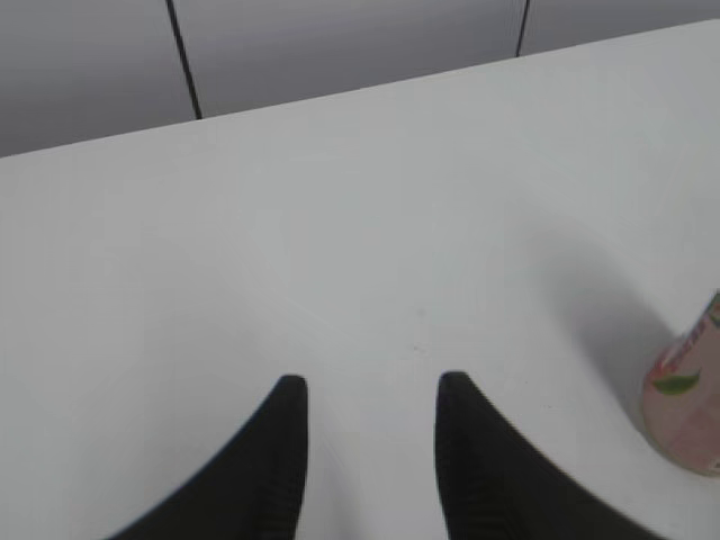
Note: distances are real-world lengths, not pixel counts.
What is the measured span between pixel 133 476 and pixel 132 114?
1.321 feet

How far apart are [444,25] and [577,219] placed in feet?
1.060

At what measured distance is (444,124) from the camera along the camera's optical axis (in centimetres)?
46.6

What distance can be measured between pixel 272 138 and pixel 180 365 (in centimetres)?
21.5

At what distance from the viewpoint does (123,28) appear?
509 millimetres

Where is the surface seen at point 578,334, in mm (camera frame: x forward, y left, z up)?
(318, -125, -47)

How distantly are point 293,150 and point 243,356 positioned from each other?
193 mm

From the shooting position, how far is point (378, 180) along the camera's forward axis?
16.36 inches

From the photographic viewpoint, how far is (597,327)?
32.1 centimetres

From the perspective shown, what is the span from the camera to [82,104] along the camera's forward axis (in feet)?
1.775

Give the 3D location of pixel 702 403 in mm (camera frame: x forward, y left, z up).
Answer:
(239, -146, -65)

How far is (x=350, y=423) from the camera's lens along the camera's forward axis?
283mm

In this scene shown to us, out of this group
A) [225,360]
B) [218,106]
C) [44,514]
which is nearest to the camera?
[44,514]

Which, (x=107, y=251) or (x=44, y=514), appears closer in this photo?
(x=44, y=514)

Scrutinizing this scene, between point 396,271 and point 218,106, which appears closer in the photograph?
point 396,271

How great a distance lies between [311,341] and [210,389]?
0.196ft

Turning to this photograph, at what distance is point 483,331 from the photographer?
0.320 metres

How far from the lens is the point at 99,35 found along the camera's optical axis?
506 millimetres

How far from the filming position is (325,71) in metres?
0.597

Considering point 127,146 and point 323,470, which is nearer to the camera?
point 323,470

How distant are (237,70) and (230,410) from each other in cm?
39.1

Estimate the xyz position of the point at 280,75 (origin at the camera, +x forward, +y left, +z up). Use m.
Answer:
(0.585, 0.084, 0.185)

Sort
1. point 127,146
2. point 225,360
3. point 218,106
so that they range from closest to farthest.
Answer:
point 225,360
point 127,146
point 218,106
